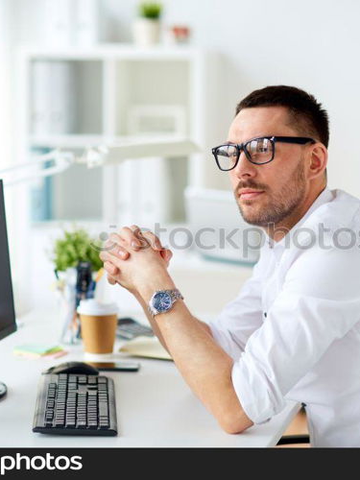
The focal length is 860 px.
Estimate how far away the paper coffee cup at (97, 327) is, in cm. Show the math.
Opposite edges: (96, 299), (96, 355)
Actual size: about 14.4 cm
Size in pixels = 355 - 299 = 56 px
Depth = focal length * actual size / size in pixels = 860 * 14.4 / 56 = 221.1 cm
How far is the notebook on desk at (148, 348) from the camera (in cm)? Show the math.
Opposite edges: (117, 351), (171, 357)
Actual size: about 14.1 cm
Size in pixels = sqrt((171 - 117)^2 + (357 - 351)^2) = 54 px
Depth = focal length * actual size / size in pixels = 860 * 14.1 / 54 = 224.6 cm
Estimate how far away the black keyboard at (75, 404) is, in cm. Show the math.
Opposite edges: (35, 407), (116, 407)
Actual size: about 16.1 cm
Size in pixels = 116 - 35 = 81 px
Depth = focal length * actual size / size in pixels = 860 * 16.1 / 81 = 170.9 cm
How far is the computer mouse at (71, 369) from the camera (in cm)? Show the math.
Opposite edges: (44, 372), (99, 372)
Actual size: about 12.6 cm
Size in pixels = 99 - 44 = 55 px
Depth = focal length * actual size / size in pixels = 860 * 12.6 / 55 = 197.0 cm
